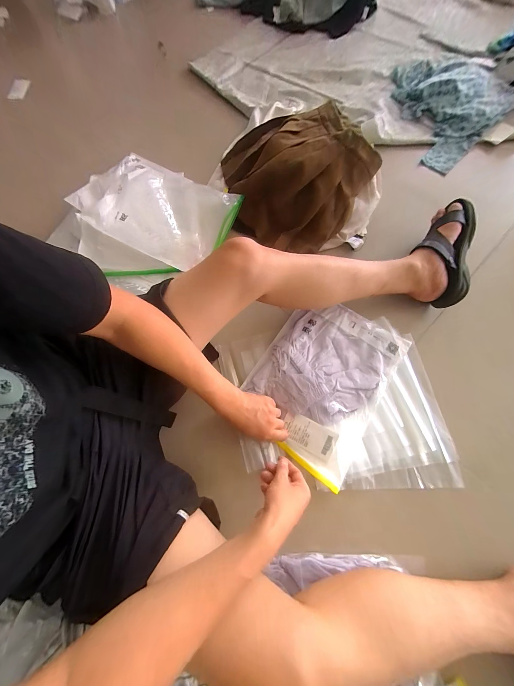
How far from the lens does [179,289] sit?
1.541 feet

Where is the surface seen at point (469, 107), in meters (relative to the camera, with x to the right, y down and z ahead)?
(0.769, -0.849, 0.878)

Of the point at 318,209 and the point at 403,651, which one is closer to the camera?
the point at 403,651

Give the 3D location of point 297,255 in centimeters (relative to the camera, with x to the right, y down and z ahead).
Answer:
(9.0, -19.4, 54.2)

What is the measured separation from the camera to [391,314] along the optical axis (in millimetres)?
702

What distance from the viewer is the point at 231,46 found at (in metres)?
1.024

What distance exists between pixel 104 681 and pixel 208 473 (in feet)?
0.977

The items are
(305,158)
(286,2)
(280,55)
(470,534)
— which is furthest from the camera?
(286,2)

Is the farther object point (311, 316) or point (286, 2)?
point (286, 2)

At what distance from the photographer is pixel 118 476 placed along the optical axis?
39.5 cm

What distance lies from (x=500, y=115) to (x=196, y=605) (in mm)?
1616

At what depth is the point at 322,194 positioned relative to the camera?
0.644m

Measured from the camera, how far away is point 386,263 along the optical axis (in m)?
0.600

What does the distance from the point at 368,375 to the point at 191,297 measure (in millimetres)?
446

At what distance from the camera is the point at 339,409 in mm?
559

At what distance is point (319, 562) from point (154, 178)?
3.394 feet

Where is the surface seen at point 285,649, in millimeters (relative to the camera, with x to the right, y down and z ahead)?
(36, 388, 308)

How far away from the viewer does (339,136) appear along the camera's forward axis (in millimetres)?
667

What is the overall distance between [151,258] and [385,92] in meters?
1.183

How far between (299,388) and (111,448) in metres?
0.380

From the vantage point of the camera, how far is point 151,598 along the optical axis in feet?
0.974

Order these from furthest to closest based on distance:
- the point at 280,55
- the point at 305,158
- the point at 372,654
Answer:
the point at 280,55 → the point at 305,158 → the point at 372,654

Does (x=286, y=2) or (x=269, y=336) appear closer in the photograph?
(x=269, y=336)
